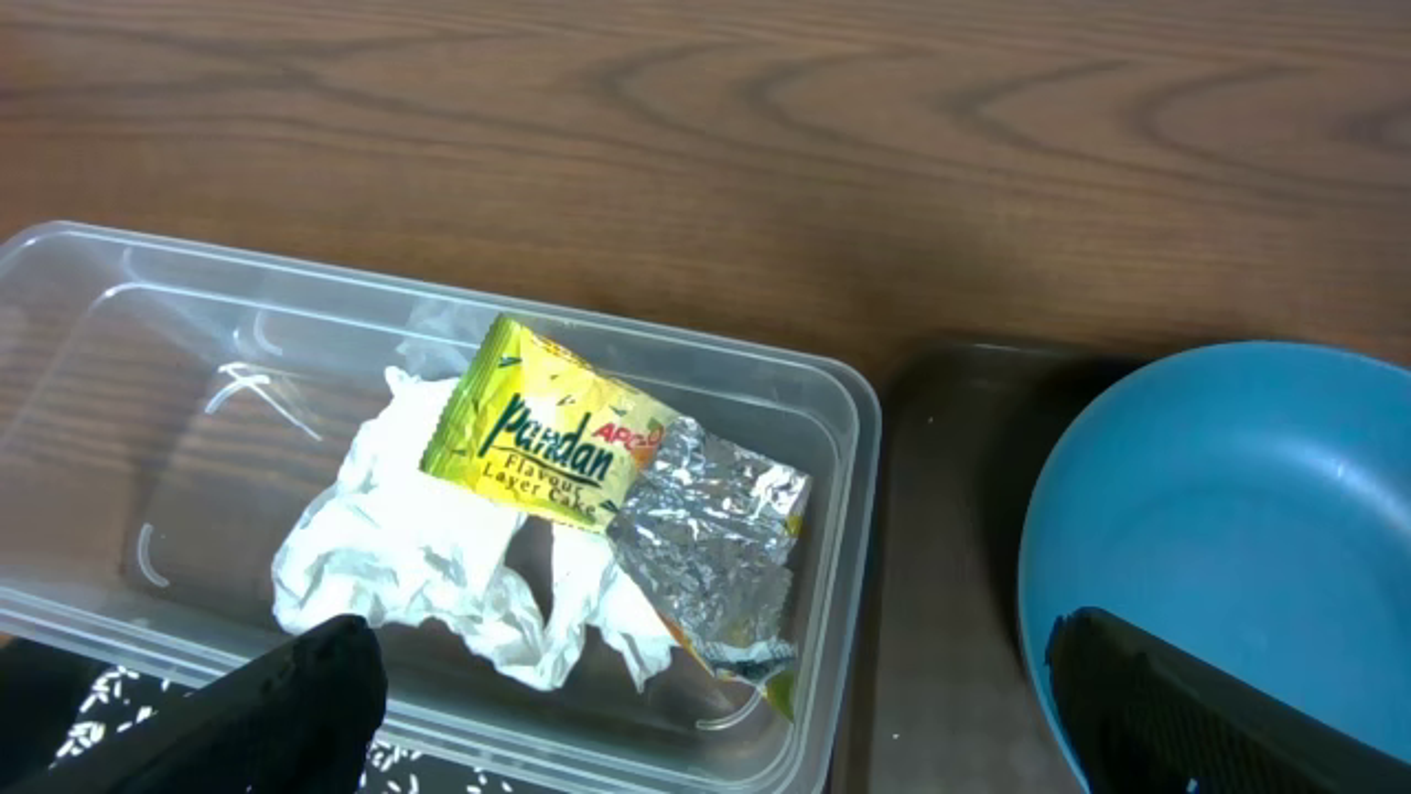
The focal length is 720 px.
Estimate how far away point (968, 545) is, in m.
0.29
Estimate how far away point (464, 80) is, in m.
0.41
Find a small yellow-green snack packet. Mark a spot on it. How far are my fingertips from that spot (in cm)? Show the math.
Where the fingertips would meet: at (704, 651), depth ≈ 9.5 cm
Small yellow-green snack packet: at (545, 440), depth ≈ 24.1 cm
Forward = object depth - fingertip depth = 24.1 - 9.5 = 14.6 cm
Right of the fingertips ≈ -5.5 cm
Down from the fingertips ≈ -2.0 cm
Straight-line distance = sqrt(forward^2 + right^2 + down^2) = sqrt(14.6^2 + (-5.5)^2 + (-2.0)^2) = 15.7 cm
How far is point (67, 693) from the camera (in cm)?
28.7
